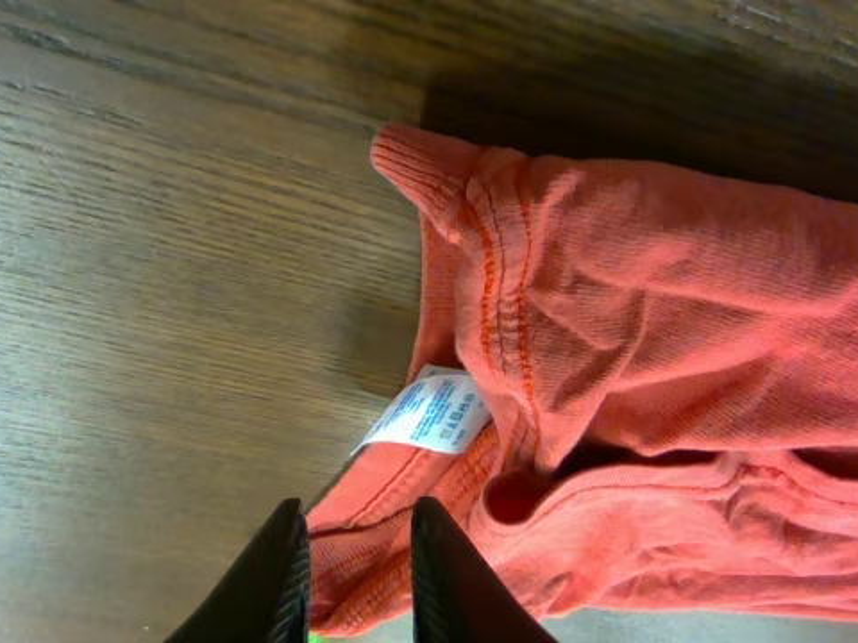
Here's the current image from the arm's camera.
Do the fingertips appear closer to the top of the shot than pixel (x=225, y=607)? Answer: Yes
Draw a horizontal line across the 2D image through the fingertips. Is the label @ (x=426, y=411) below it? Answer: No
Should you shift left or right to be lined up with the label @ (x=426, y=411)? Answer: Right
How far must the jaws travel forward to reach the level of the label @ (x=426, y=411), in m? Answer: 0.045 m
